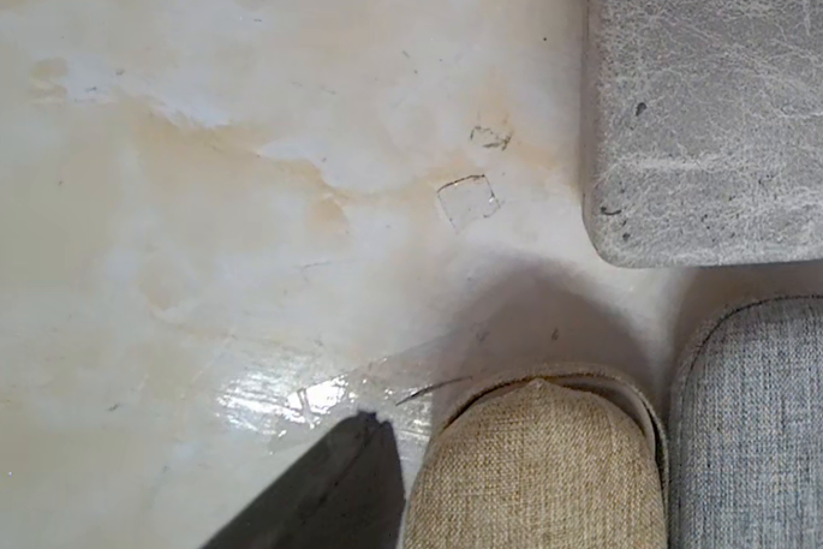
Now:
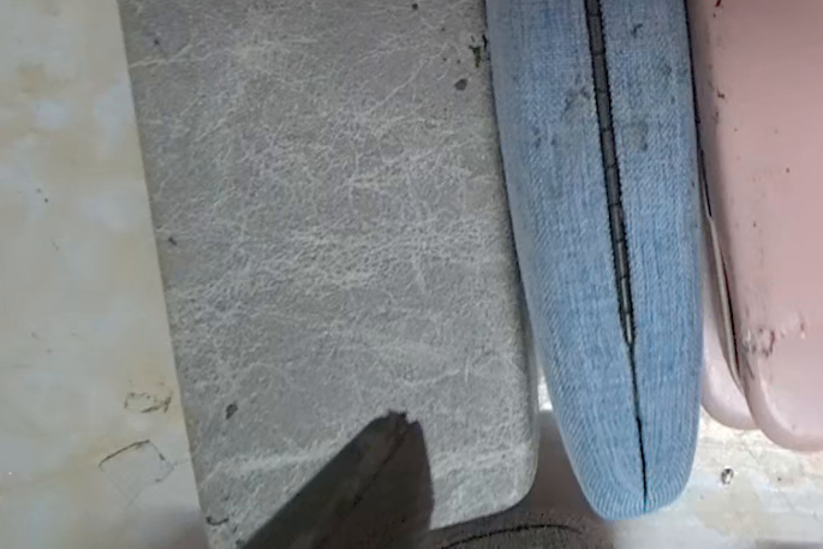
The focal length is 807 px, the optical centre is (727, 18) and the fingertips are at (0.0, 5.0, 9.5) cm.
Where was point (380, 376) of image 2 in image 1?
[763, 103]
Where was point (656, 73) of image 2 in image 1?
out of view
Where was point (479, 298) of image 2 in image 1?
out of view
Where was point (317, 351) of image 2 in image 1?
[717, 69]
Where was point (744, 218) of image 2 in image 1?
out of view
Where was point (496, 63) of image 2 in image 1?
out of view
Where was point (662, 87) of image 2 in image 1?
out of view
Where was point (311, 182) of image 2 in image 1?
out of view
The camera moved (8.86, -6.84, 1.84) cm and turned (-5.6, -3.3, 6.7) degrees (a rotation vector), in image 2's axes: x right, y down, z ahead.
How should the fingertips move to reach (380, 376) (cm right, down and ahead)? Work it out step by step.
Match in image 1: (763, 103)
Lens distortion: small
Corrected for the turn = (763, 103) rotated by (5.6, 3.3, -6.7) degrees = (814, 17)
Shift in x = 814 − 380 = 434 px
Pixels from centre = 814 − 727 = 87 px
Depth = (focal length × move right − pixels from centre × move ahead) ÷ shift = (807 × 8.86 − 87 × 1.84) ÷ 434 = (7150.02 − 160.08) ÷ 434 = 6989.94 ÷ 434 = 16.1 cm
Right of the camera ≈ -7.0 cm
Down from the camera ≈ 6.7 cm
From the fingertips = (right, down, depth) − fingertips = (-7.0, 6.7, 16.1) − (0.0, 5.0, 9.5) = (-7.0, 1.7, 6.6) cm
Between the fingers? no
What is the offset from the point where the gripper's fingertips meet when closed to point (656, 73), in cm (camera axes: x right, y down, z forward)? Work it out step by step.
Match in image 1: out of view, so can't triangulate
Estimated depth ≈ 14.2 cm
Right of the camera = (x − centre x) × depth ÷ focal length = (656 − 727) × 14.2 ÷ 807 = -1.2 cm
Down from the camera = (y − centre y) × depth ÷ focal length = (73 − 18) × 14.2 ÷ 807 = 1.0 cm
From the fingertips = (right, down, depth) − fingertips = (-1.2, 1.0, 14.2) − (0.0, 5.0, 9.5) = (-1.2, -4.0, 4.7) cm
Between the fingers? no
